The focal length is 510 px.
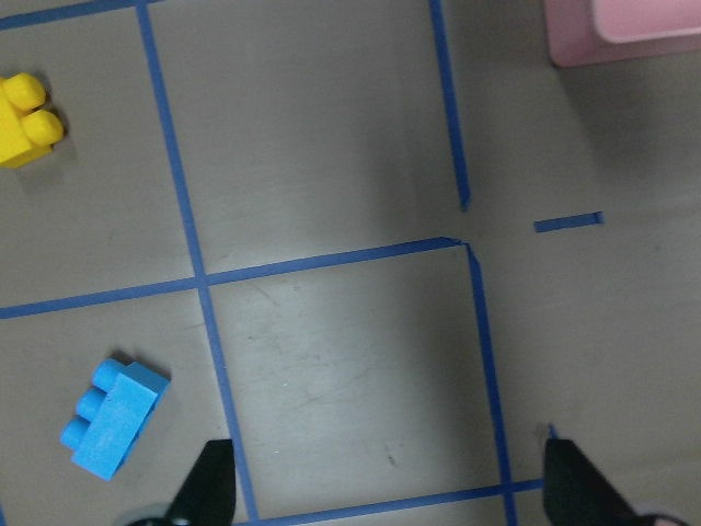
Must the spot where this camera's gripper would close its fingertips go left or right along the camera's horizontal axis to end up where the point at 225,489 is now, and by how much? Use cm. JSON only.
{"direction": "left", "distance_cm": 4.7}

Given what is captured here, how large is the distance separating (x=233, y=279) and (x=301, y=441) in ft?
0.53

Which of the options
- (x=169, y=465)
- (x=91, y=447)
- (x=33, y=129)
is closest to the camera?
(x=33, y=129)

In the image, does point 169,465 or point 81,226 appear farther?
point 169,465

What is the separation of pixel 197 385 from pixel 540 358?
12.27 inches

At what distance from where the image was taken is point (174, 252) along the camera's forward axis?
44.7 centimetres

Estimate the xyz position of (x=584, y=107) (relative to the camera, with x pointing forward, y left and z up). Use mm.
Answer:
(429, -195, 133)

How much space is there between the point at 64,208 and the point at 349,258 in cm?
25.2

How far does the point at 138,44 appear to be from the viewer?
42.3 centimetres

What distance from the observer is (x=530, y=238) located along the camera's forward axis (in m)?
0.44

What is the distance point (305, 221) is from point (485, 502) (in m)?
0.31

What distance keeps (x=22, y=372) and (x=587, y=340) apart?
513 millimetres

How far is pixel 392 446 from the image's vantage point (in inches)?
18.51

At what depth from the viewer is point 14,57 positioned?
1.394 ft

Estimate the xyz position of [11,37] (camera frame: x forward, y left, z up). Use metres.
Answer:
(0.423, 0.287, 0.191)

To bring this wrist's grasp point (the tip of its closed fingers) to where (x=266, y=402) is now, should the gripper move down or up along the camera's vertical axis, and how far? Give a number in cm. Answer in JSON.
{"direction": "down", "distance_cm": 6.8}

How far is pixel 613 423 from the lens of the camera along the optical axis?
18.36 inches

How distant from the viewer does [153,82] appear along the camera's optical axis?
0.43 metres

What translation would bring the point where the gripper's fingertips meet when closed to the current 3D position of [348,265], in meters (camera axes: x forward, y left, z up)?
(0.287, 0.016, 0.057)

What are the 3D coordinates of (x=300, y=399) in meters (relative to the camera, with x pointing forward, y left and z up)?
(0.464, 0.048, -0.123)

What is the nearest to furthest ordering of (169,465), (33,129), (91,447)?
(33,129) < (91,447) < (169,465)

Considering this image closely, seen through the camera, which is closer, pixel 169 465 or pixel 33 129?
pixel 33 129

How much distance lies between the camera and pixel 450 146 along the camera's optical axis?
17.07 inches

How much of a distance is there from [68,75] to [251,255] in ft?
0.70

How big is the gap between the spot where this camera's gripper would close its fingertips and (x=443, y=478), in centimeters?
35.2

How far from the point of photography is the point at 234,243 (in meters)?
0.45

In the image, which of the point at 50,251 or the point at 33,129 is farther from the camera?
the point at 50,251
